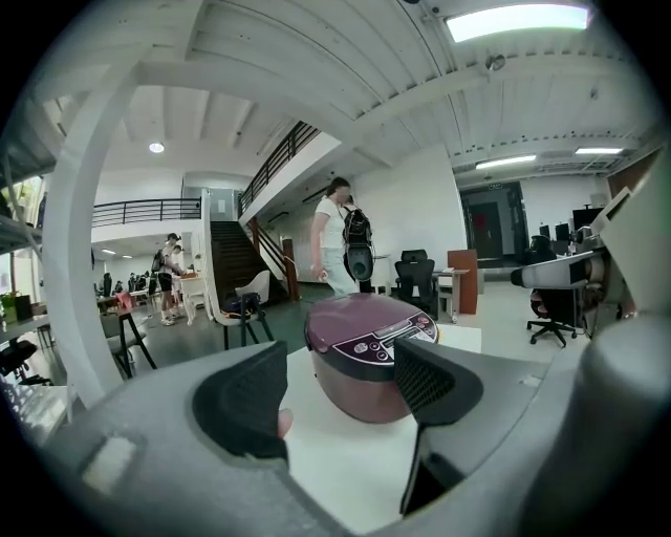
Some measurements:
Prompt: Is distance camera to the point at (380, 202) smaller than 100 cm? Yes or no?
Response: no

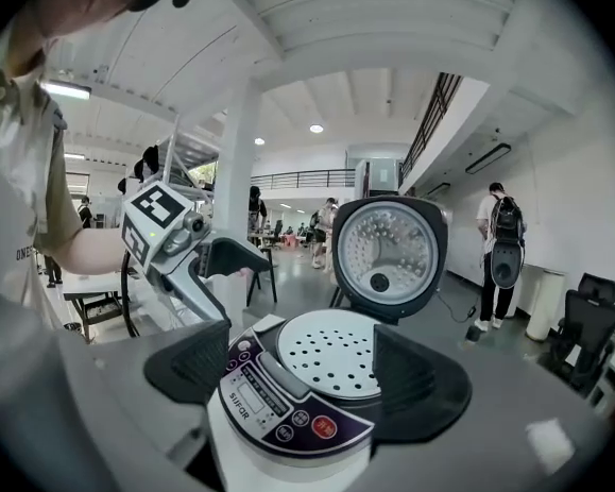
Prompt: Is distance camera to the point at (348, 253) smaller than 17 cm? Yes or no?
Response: no

